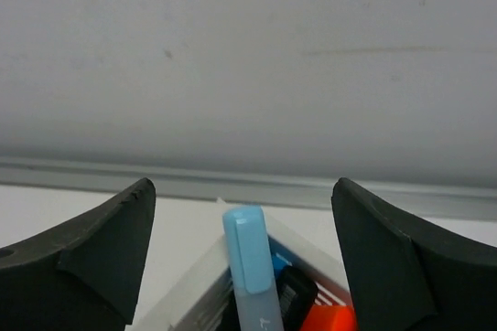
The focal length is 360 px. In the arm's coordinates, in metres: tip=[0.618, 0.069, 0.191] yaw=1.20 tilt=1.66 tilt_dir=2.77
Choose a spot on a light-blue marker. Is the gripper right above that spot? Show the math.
Light-blue marker: pixel (245, 229)
Spot straight below the gripper: (253, 257)
Error right in the picture ≈ -0.003 m
Error up in the picture ≈ 0.012 m
Picture right, in the arm's axes = (cos(yaw), sin(yaw)) = (cos(1.20), sin(1.20)) = (0.362, 0.932)
Picture up, in the arm's axes = (-sin(yaw), cos(yaw)) = (-0.932, 0.362)
Move = error right * picture right + error up * picture up = -0.003 * (0.362, 0.932) + 0.012 * (-0.932, 0.362) = (-0.012, 0.002) m
Target = tip + move = (0.618, 0.069) + (-0.012, 0.002) = (0.606, 0.071) m
Length of the move = sqrt((-0.012)^2 + 0.002^2) = 0.012 m
Lined up (within 0.02 m)? 0.012 < 0.02, so yes
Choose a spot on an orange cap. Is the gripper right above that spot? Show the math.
Orange cap: pixel (332, 319)
Spot straight below the gripper: (253, 257)
Error right in the picture ≈ 0.040 m
Error up in the picture ≈ -0.022 m
Picture right, in the arm's axes = (cos(yaw), sin(yaw)) = (cos(1.20), sin(1.20)) = (0.362, 0.932)
Picture up, in the arm's axes = (-sin(yaw), cos(yaw)) = (-0.932, 0.362)
Move = error right * picture right + error up * picture up = 0.040 * (0.362, 0.932) + (-0.022) * (-0.932, 0.362) = (0.035, 0.029) m
Target = tip + move = (0.618, 0.069) + (0.035, 0.029) = (0.653, 0.098) m
Length of the move = sqrt(0.035^2 + 0.029^2) = 0.045 m
Lined up (within 0.02 m)? 0.045 >= 0.02, so no
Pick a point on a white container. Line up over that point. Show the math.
White container: pixel (182, 322)
Spot straight below the gripper: (253, 257)
Error right in the picture ≈ -0.039 m
Error up in the picture ≈ -0.025 m
Picture right, in the arm's axes = (cos(yaw), sin(yaw)) = (cos(1.20), sin(1.20)) = (0.362, 0.932)
Picture up, in the arm's axes = (-sin(yaw), cos(yaw)) = (-0.932, 0.362)
Move = error right * picture right + error up * picture up = -0.039 * (0.362, 0.932) + (-0.025) * (-0.932, 0.362) = (0.009, -0.045) m
Target = tip + move = (0.618, 0.069) + (0.009, -0.045) = (0.627, 0.024) m
Length of the move = sqrt(0.009^2 + (-0.045)^2) = 0.046 m
Lined up before moving (within 0.02 m)? 0.046 >= 0.02, so no
